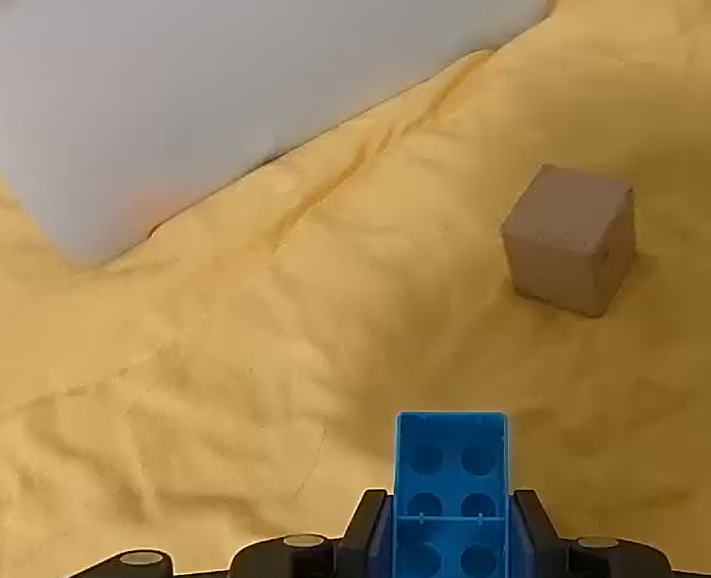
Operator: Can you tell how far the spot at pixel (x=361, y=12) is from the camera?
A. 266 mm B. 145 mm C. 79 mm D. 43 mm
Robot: A
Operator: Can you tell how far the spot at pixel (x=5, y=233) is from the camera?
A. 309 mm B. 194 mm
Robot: A
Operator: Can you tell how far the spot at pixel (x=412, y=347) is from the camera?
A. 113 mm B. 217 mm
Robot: B
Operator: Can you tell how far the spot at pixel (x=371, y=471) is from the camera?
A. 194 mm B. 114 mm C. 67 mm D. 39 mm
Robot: A
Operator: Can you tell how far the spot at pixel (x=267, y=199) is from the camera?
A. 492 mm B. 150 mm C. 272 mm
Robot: C
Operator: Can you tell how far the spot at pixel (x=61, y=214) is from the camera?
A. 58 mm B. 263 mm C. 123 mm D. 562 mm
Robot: B
